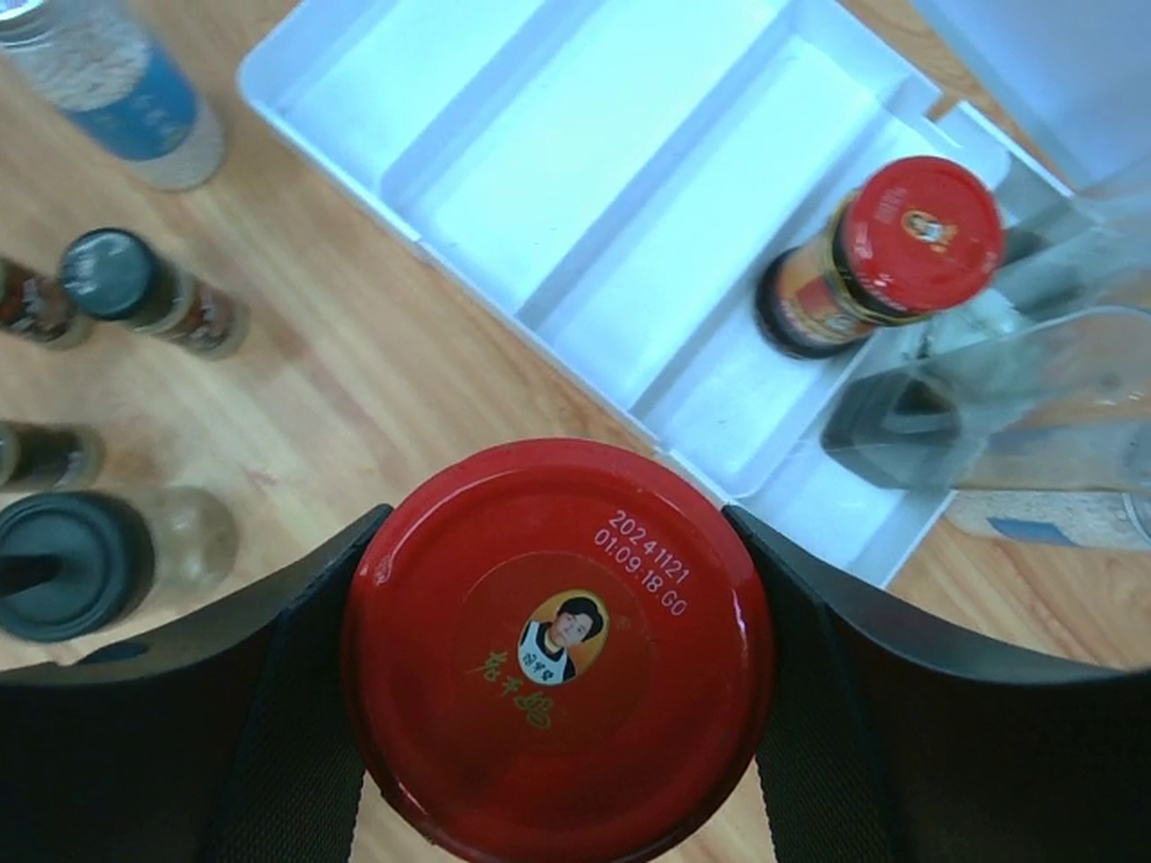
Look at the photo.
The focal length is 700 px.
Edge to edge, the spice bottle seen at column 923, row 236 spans 5.7 cm.
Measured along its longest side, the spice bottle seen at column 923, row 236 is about 13.0 cm.
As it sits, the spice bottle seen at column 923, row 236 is 14.0 cm tall.
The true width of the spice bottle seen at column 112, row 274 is 3.5 cm.
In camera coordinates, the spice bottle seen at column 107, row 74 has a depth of 30.4 cm.
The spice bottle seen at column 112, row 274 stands 10.6 cm high.
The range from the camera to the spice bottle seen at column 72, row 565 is 27.8 cm.
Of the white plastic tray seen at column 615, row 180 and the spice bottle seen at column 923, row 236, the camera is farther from the white plastic tray.
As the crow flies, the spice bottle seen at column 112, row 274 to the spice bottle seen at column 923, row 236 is 33.9 cm.
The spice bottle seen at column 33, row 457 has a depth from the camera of 33.2 cm.
